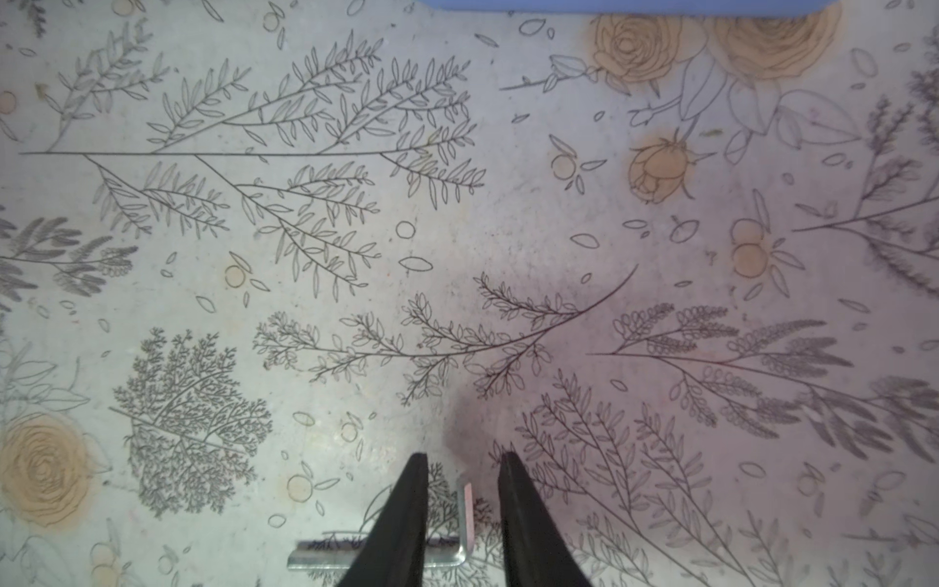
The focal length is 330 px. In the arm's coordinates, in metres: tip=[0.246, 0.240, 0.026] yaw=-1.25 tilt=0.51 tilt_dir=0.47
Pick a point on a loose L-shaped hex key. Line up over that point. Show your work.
Loose L-shaped hex key: pixel (467, 507)
Spot straight below the gripper: (465, 448)
Error right in the picture ≈ 0.000 m
Error up in the picture ≈ -0.019 m
Picture right, in the arm's axes = (cos(yaw), sin(yaw)) = (cos(-1.25), sin(-1.25)) = (0.315, -0.949)
Picture up, in the arm's axes = (-sin(yaw), cos(yaw)) = (0.949, 0.315)
Move = error right * picture right + error up * picture up = 0.000 * (0.315, -0.949) + (-0.019) * (0.949, 0.315) = (-0.018, -0.006) m
Target = tip + move = (0.246, 0.240) + (-0.018, -0.006) = (0.228, 0.234) m
Length of the move = sqrt((-0.018)^2 + (-0.006)^2) = 0.019 m
Lined up to begin with (within 0.02 m)? 0.019 < 0.02, so yes
